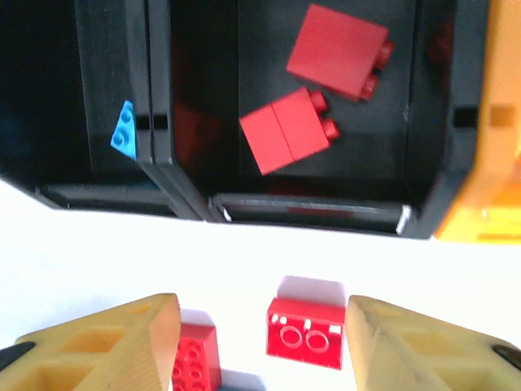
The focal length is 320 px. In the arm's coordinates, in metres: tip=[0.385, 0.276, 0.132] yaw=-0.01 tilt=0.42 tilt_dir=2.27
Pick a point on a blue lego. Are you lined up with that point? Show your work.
Blue lego: pixel (124, 131)
Going straight down, the gripper lands at: (305, 236)
Offset right in the image: about -0.120 m
Offset up in the image: about 0.057 m
Image right, in the arm's axes = (cos(yaw), sin(yaw)) = (cos(-0.01), sin(-0.01)) = (1.000, -0.010)
Image up, in the arm's axes = (-sin(yaw), cos(yaw)) = (0.010, 1.000)
Move = offset right * image right + offset up * image up = -0.120 * (1.000, -0.010) + 0.057 * (0.010, 1.000) = (-0.119, 0.058) m
Goal = tip + move = (0.385, 0.276) + (-0.119, 0.058) = (0.266, 0.334) m
Distance to move = sqrt((-0.119)^2 + 0.058^2) = 0.132 m
Lined up (within 0.02 m)? 0.132 >= 0.02, so no
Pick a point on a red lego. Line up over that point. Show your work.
Red lego: pixel (305, 330)
Going straight down, the gripper lands at: (305, 236)
Offset right in the image: about 0.000 m
Offset up in the image: about -0.062 m
Image right, in the arm's axes = (cos(yaw), sin(yaw)) = (cos(-0.01), sin(-0.01)) = (1.000, -0.010)
Image up, in the arm's axes = (-sin(yaw), cos(yaw)) = (0.010, 1.000)
Move = offset right * image right + offset up * image up = 0.000 * (1.000, -0.010) + (-0.062) * (0.010, 1.000) = (-0.001, -0.062) m
Goal = tip + move = (0.385, 0.276) + (-0.001, -0.062) = (0.384, 0.214) m
Distance to move = sqrt((-0.001)^2 + (-0.062)^2) = 0.062 m
Lined up before the move (within 0.02 m)? 0.062 >= 0.02, so no
